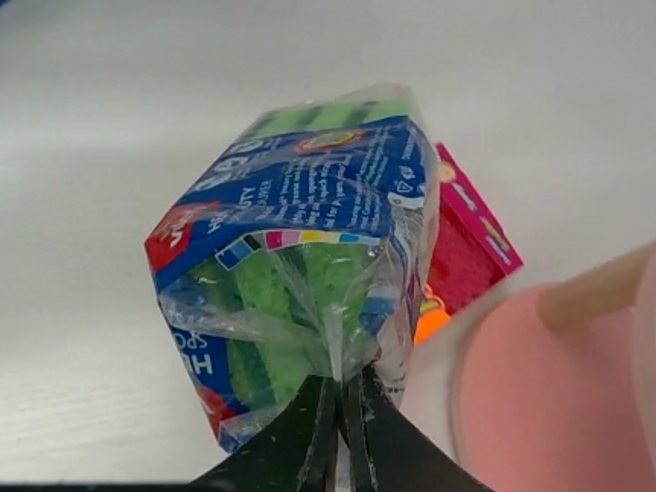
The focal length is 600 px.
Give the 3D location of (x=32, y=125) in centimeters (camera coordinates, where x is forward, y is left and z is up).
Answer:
(38.8, 18.4, 7.5)

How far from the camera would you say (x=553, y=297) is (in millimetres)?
389

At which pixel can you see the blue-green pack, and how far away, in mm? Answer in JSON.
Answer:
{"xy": [300, 250], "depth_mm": 130}

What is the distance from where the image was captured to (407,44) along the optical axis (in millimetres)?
484

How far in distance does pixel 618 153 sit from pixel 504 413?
26.7 centimetres

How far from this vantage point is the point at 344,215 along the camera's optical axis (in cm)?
13.4

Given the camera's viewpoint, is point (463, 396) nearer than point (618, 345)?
Yes

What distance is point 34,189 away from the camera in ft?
1.230

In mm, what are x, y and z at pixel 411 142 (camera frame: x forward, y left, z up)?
(169, -24, 29)

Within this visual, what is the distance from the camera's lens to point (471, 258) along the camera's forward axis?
0.391 metres

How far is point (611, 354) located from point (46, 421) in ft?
1.199

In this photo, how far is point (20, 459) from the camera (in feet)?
1.063

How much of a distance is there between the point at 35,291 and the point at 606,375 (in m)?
0.373

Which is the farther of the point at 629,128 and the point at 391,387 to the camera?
the point at 629,128

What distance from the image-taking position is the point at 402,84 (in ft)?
1.537

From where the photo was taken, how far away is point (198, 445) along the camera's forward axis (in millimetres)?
348

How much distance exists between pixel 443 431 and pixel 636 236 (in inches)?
9.49

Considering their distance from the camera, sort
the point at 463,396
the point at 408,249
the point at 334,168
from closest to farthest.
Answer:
the point at 408,249 < the point at 334,168 < the point at 463,396
